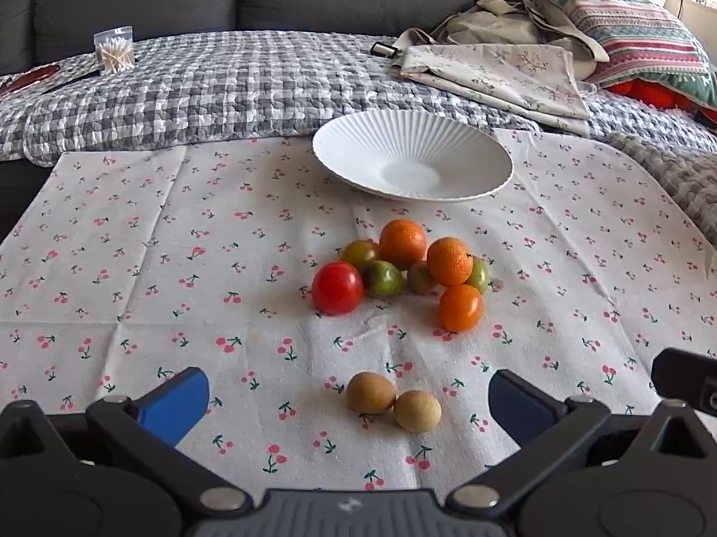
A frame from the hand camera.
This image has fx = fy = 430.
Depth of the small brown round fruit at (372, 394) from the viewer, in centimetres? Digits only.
24.3
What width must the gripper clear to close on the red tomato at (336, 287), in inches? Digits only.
1.4
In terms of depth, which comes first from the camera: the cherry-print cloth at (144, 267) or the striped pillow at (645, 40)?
cherry-print cloth
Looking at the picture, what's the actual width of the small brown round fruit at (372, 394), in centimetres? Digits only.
2.9
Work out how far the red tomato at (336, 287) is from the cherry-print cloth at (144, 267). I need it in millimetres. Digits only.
176
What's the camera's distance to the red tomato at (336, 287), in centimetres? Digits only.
29.9
